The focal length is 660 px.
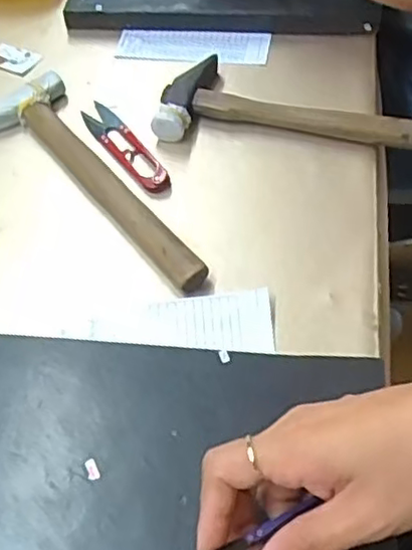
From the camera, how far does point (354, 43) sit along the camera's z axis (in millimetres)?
580

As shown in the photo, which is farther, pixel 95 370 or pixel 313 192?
pixel 313 192

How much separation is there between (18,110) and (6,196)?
8.3 centimetres

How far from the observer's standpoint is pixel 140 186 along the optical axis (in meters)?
0.507

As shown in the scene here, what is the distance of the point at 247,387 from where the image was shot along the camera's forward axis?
39.8 cm

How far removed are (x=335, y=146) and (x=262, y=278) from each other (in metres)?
0.132

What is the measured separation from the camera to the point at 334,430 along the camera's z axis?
298 millimetres

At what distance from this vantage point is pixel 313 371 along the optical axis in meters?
0.399

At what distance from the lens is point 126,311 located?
453mm

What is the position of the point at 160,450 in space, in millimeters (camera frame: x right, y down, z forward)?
(-26, 98, 385)

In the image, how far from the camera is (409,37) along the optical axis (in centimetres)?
64.5

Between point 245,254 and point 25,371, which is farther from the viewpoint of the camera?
point 245,254

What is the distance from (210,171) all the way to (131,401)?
203 mm

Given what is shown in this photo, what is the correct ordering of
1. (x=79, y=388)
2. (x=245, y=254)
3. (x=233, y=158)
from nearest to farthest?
1. (x=79, y=388)
2. (x=245, y=254)
3. (x=233, y=158)

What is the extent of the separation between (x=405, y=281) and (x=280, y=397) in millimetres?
694

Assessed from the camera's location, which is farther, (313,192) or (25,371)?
(313,192)

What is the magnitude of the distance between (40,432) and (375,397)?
0.194 meters

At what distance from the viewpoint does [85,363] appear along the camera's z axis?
1.361 ft

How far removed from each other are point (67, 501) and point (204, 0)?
442 millimetres

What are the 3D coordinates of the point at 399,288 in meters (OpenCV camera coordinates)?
(0.305, 0.019, 1.055)

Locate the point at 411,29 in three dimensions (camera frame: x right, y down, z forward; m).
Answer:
(0.206, -0.245, 0.637)

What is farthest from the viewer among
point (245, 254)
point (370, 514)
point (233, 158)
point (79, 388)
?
point (233, 158)

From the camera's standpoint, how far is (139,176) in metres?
0.509
